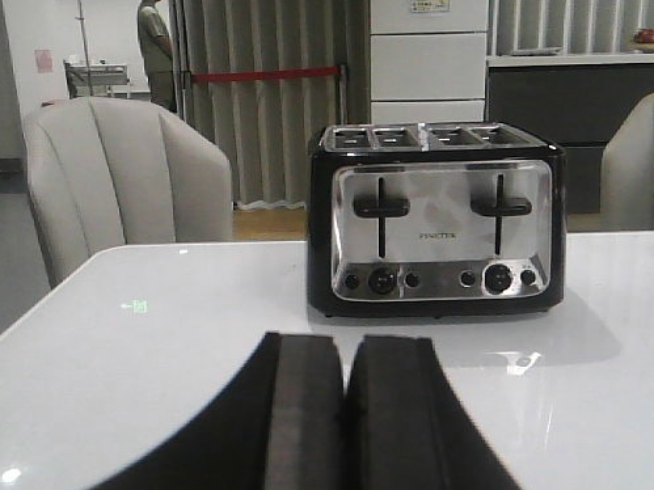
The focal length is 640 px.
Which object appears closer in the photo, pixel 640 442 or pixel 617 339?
pixel 640 442

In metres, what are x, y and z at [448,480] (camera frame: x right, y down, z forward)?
(0.015, 0.028, 0.077)

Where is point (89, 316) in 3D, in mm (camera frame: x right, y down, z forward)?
(-249, 75, 690)

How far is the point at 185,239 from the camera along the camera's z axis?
172.9 cm

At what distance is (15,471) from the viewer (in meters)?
0.443

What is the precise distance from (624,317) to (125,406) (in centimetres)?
48.0

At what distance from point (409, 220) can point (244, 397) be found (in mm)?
534

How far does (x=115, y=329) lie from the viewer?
2.162 feet

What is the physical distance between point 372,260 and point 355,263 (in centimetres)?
1.7

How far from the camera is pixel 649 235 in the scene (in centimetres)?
90.3

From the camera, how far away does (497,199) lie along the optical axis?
611mm

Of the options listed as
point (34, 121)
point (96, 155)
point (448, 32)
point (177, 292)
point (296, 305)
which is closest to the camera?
point (296, 305)

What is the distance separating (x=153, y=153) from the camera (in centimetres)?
163.6

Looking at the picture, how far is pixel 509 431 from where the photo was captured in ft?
1.513

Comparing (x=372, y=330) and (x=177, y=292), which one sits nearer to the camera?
(x=372, y=330)

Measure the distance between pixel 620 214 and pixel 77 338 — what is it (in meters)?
1.407

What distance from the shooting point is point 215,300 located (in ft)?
2.374

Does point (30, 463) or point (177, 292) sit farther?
point (177, 292)

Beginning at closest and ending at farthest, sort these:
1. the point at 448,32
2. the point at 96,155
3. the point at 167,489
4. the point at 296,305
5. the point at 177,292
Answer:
1. the point at 167,489
2. the point at 296,305
3. the point at 177,292
4. the point at 96,155
5. the point at 448,32

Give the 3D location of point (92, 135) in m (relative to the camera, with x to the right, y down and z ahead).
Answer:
(-0.554, -0.259, 1.545)

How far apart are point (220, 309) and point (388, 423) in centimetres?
62.5

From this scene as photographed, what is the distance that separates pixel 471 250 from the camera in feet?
2.060

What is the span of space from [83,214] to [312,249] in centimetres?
104.7
